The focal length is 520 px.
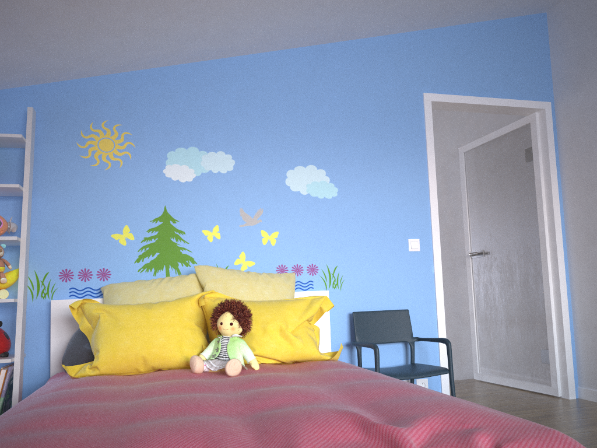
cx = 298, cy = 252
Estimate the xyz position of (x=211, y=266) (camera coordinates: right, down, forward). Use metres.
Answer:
(-0.48, 0.08, 2.82)

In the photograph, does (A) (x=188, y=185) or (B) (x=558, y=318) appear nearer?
(A) (x=188, y=185)

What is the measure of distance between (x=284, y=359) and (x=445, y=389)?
1472 mm

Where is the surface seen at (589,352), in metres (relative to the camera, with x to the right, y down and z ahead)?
(1.98, 0.68, 3.52)

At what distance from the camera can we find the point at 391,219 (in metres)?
3.37

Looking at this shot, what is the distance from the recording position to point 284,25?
297 centimetres

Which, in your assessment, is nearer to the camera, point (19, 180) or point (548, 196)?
point (19, 180)

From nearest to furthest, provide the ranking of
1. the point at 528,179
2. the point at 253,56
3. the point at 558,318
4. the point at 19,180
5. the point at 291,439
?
the point at 291,439
the point at 19,180
the point at 253,56
the point at 558,318
the point at 528,179

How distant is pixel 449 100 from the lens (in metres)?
3.56

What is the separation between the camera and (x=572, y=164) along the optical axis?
11.9ft

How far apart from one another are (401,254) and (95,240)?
73.8 inches

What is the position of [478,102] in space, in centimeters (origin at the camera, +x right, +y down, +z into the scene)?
(126, -105, 362)

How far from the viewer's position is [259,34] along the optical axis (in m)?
3.00

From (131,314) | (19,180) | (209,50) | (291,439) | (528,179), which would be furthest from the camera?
(528,179)

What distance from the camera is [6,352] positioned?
2522mm

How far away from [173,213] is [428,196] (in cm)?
167

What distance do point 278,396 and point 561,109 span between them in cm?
328

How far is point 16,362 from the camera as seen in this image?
8.12ft

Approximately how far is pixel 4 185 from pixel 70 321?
30.1 inches

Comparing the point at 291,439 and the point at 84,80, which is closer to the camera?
the point at 291,439

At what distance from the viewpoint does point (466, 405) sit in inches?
55.2

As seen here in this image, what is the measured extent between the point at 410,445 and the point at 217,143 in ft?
7.95

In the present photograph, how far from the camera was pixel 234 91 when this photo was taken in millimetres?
3181
